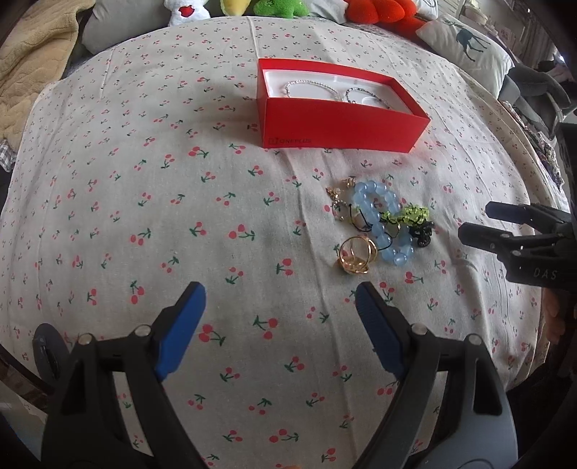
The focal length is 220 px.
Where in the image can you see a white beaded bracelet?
(309,86)

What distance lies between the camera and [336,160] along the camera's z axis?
0.666 feet

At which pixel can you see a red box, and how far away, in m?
(339, 122), 0.179 m

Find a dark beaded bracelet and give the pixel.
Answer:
(364, 96)

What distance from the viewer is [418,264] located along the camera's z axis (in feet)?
0.52

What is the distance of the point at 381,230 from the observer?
16.5cm

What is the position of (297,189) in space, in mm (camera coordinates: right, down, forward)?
(15, -31, 177)

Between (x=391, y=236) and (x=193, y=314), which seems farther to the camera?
(x=391, y=236)

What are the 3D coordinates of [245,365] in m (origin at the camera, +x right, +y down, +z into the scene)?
(-0.020, 0.084, 0.114)

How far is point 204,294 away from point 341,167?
0.16 metres

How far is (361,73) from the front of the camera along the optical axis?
20.8 cm

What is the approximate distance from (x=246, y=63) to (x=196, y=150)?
0.20m

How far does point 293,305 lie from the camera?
0.14 meters

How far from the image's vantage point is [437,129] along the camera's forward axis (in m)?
0.26

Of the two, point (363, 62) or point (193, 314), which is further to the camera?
point (363, 62)

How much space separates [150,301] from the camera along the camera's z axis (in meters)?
0.13

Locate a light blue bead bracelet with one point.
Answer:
(377,231)

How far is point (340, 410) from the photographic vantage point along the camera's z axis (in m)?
0.10

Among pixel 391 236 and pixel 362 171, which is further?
pixel 362 171

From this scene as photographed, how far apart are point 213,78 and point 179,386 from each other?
32.9cm

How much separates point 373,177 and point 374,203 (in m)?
0.03

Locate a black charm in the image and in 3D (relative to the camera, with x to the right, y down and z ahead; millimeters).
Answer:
[423,233], at (124, 5, 160)
